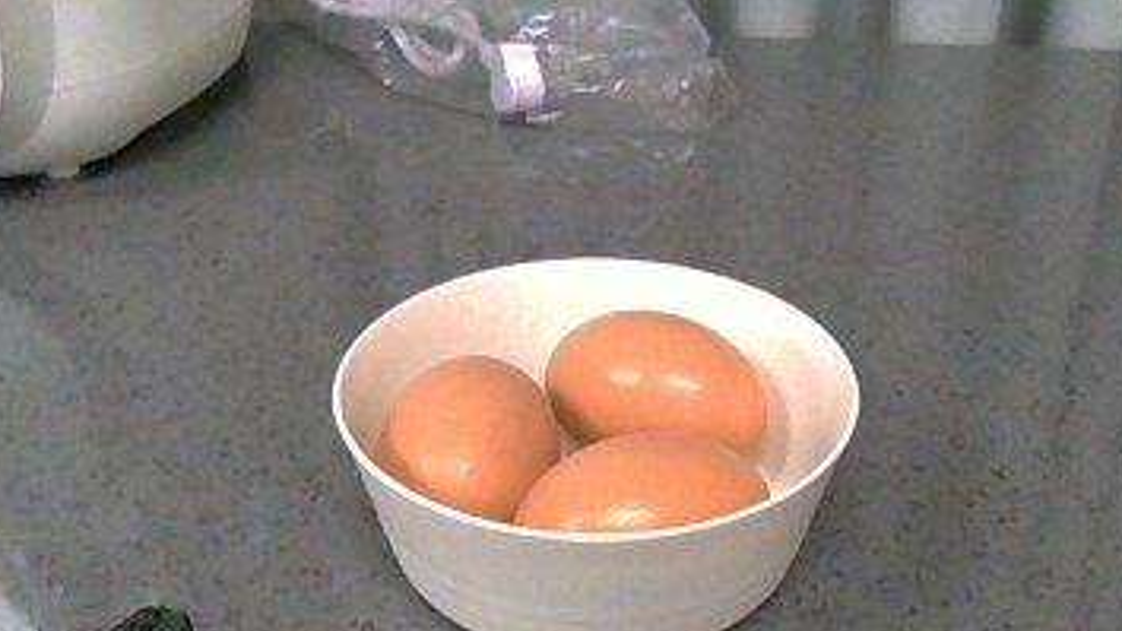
(1) So how long's the egg near (641, 480)? Report lengths in centimetres.
Solution: 4.7 cm
